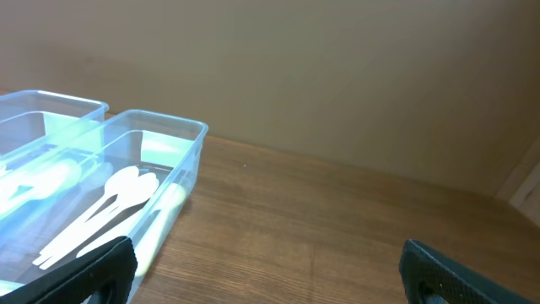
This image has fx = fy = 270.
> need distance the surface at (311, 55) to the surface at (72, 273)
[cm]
55.0 centimetres
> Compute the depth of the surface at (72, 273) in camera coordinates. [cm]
6.6 centimetres
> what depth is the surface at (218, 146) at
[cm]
59.4 centimetres
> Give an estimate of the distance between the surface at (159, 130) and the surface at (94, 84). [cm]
31.3 centimetres
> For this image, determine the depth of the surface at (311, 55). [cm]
55.1 centimetres
